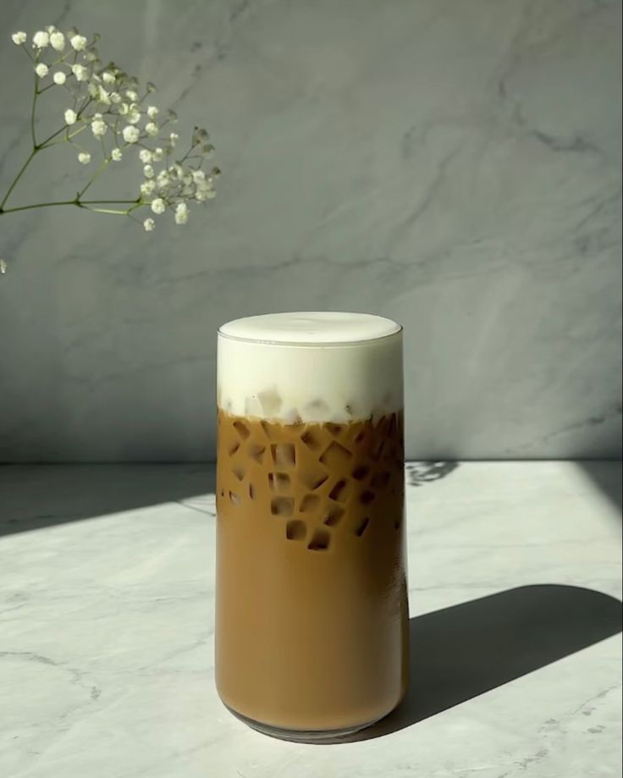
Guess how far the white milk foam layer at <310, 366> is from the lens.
0.54 meters.
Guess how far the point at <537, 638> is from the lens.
0.64 meters.
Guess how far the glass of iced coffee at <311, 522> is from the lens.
0.55 meters.
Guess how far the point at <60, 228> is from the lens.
0.82 meters.
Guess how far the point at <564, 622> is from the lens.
0.66 meters.
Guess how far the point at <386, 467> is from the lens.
0.56 meters.
